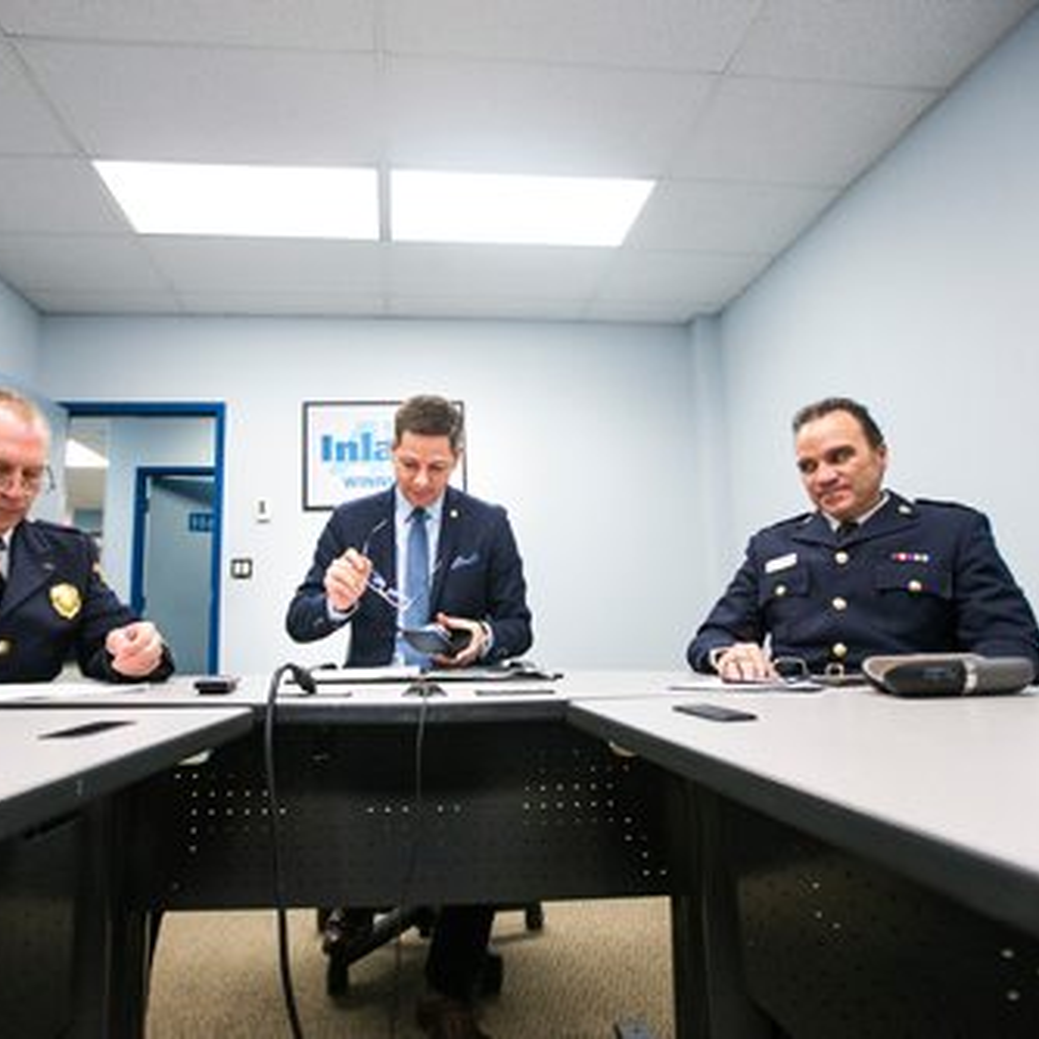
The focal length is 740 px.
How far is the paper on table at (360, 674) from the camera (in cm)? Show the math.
Edge pixels: (312, 675), (421, 673)
Real size ≈ 22.1 cm
Size in the image = sqrt((421 - 312)^2 + (675 - 673)^2) = 109 px
Distance = focal length * real size / size in the image = 740 * 22.1 / 109 = 150.0 cm
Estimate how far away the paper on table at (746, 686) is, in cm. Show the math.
Edge pixels: (668, 684), (824, 685)
Real size ≈ 24.5 cm
Size in the image = sqrt((824 - 668)^2 + (685 - 684)^2) = 156 px
Distance = focal length * real size / size in the image = 740 * 24.5 / 156 = 116.2 cm
